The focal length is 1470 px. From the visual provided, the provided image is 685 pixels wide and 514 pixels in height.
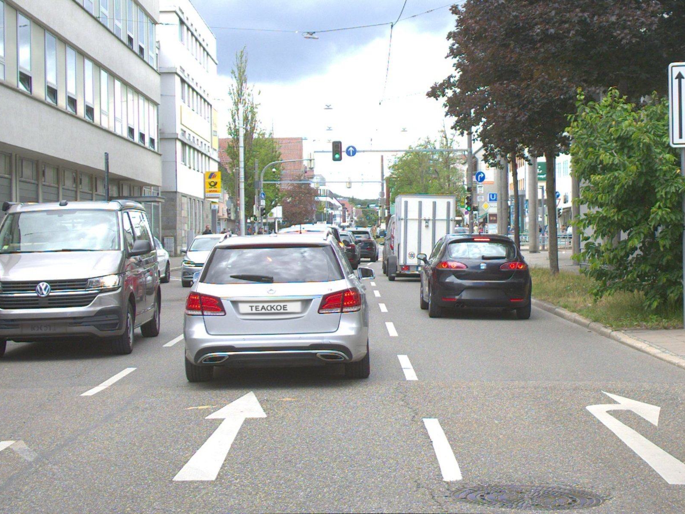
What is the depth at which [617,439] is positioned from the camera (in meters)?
10.6

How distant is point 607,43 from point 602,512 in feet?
65.9

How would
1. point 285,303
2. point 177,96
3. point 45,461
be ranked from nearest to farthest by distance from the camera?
point 45,461 → point 285,303 → point 177,96

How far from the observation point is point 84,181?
54244 millimetres

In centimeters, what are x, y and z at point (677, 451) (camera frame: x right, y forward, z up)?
(232, 1014, -134)

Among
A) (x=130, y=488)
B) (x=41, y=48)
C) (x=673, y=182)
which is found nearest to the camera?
(x=130, y=488)

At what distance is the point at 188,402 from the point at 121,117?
1818 inches

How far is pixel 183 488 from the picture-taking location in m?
8.65

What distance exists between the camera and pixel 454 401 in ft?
42.4

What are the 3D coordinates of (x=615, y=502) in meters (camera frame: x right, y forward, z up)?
(1.54, 8.25, -1.37)

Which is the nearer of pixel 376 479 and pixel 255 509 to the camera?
pixel 255 509

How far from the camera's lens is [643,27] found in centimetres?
2635

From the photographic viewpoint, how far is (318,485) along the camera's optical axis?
855cm

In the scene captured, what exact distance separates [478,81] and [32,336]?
2203cm

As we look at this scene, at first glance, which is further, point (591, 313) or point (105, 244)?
point (591, 313)

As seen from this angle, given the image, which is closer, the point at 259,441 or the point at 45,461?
the point at 45,461

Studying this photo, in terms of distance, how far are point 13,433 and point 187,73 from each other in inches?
2735

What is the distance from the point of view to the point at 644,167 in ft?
66.3

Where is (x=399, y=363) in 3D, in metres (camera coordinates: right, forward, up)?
(0.64, 16.68, -1.20)

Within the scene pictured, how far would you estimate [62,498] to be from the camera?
8.42 meters

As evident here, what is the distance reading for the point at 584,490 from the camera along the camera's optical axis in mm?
8670

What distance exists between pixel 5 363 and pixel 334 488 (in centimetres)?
1021

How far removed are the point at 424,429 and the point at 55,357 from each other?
8.46 m
